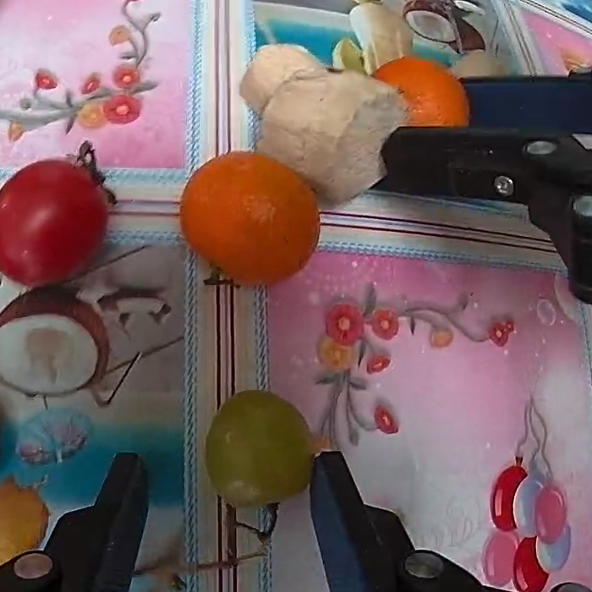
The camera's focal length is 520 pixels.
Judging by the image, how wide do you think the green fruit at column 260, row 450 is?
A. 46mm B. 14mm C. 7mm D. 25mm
D. 25mm
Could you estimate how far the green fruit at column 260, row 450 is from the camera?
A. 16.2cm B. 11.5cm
B. 11.5cm
